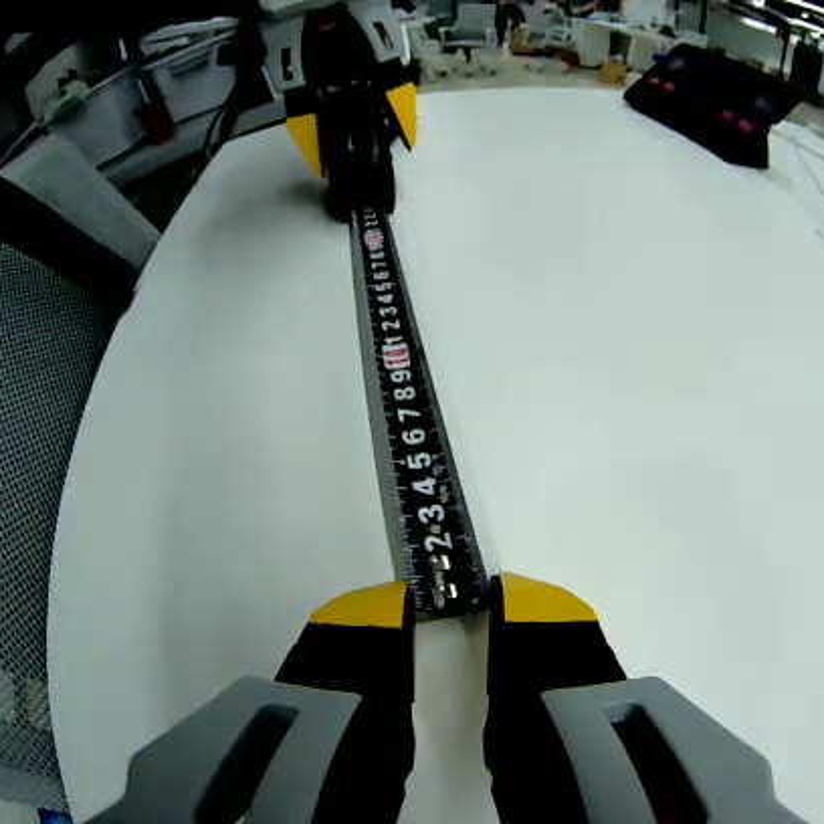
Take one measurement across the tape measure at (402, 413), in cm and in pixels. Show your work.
Actual size ≈ 2.5 cm
Endpoints: (373, 422), (437, 404)
Size in pixels = √((437 − 373)² + (422 − 404)²) = 66 px
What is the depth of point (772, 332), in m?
0.187
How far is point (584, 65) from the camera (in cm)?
343.4
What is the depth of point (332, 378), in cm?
18.8
